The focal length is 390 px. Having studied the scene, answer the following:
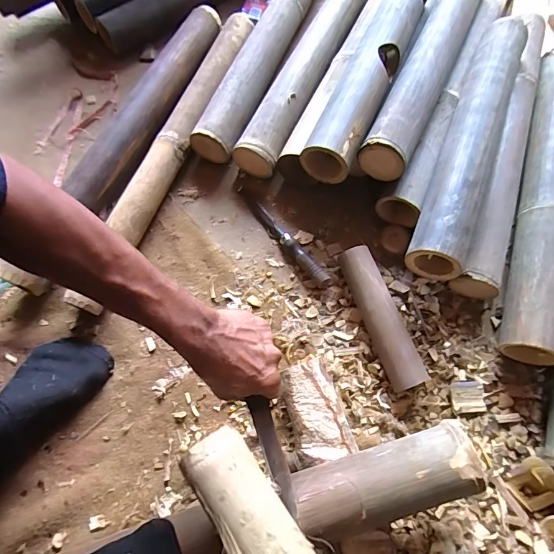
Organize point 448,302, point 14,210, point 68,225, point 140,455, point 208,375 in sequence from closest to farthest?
point 14,210 → point 68,225 → point 208,375 → point 140,455 → point 448,302

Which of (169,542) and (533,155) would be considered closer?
(169,542)

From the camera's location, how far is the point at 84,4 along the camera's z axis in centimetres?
75.8

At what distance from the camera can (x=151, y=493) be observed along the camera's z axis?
52.6 centimetres

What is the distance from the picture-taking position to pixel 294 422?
0.52 meters

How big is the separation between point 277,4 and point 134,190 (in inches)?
19.50

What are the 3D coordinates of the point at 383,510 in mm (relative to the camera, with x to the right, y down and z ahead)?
(115, 252, 418)

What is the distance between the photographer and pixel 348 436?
0.51 meters

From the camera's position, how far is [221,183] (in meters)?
0.71

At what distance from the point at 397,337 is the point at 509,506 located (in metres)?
0.27

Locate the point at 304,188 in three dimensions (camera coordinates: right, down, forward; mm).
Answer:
(49, -159, 701)

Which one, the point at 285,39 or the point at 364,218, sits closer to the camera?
the point at 364,218

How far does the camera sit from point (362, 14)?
2.567ft

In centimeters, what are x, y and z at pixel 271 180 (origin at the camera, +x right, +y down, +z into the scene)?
(-1.1, -17.8, 71.2)

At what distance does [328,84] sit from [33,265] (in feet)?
1.91

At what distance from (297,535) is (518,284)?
1.518ft

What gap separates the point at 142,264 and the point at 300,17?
706mm

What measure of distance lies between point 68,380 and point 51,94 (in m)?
0.58

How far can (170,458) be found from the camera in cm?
54.3

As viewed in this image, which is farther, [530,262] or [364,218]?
[364,218]

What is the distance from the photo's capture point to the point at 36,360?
56.5 centimetres

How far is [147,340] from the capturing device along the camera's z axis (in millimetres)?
601

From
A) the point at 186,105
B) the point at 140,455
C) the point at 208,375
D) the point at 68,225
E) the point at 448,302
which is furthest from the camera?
the point at 186,105
